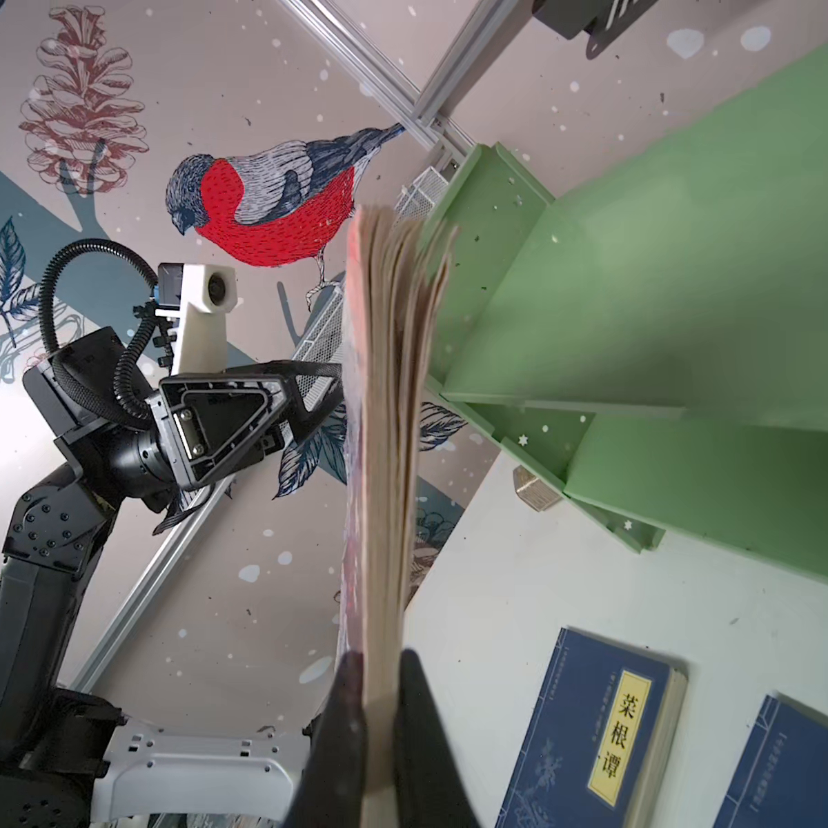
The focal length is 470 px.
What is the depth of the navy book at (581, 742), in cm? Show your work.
Physical size: about 12.5 cm
Endpoints: (528, 727), (664, 767)
Size in the image = sqrt((664 - 528)^2 + (767 - 727)^2) = 142 px
Distance = focal length * physical size / size in the image = 470 * 12.5 / 142 = 41.4 cm
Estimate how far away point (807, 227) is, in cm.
17.4
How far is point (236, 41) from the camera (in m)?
0.707
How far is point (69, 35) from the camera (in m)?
0.652
